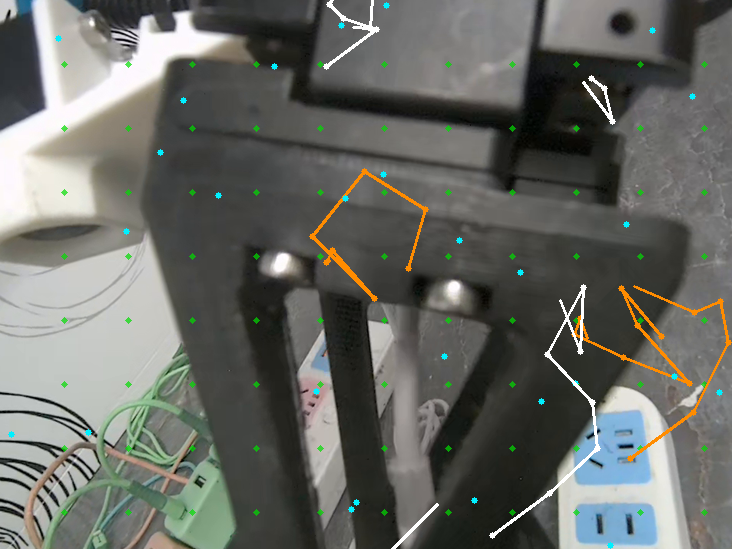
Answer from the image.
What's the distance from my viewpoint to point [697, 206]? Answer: It's roughly 33 centimeters from the lens.
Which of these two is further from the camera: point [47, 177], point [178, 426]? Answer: My answer is point [178, 426].
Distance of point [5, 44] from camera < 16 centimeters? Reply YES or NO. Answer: YES
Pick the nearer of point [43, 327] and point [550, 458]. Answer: Looks like point [550, 458].
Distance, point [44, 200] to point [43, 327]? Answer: Looks like 54 centimeters.
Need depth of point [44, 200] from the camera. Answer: 11 centimeters.
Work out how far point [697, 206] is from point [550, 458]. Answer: I'd say 34 centimeters.
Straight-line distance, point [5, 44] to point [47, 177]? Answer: 3 centimeters
